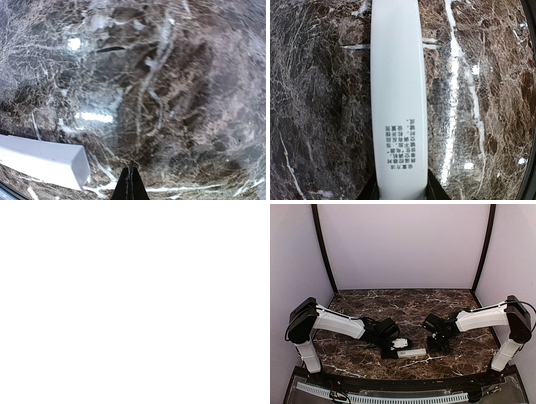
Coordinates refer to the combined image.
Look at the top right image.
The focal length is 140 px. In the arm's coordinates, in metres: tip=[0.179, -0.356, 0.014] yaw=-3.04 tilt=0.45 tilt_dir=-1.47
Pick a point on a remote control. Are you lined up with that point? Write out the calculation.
Remote control: pixel (399, 83)
Spot straight below the gripper: (402, 176)
Offset right in the picture ~ -0.001 m
Offset up in the picture ~ 0.061 m
Picture right, in the arm's axes = (cos(yaw), sin(yaw)) = (cos(-3.04), sin(-3.04)) = (-0.995, -0.101)
Picture up, in the arm's axes = (-sin(yaw), cos(yaw)) = (0.101, -0.995)
Move = offset right * picture right + offset up * picture up = -0.001 * (-0.995, -0.101) + 0.061 * (0.101, -0.995) = (0.007, -0.061) m
New position = tip + move = (0.179, -0.356) + (0.007, -0.061) = (0.186, -0.417) m
Length of the move = sqrt(0.007**2 + (-0.061)**2) = 0.061 m
Lined up (within 0.02 m)? 0.061 >= 0.02, so no
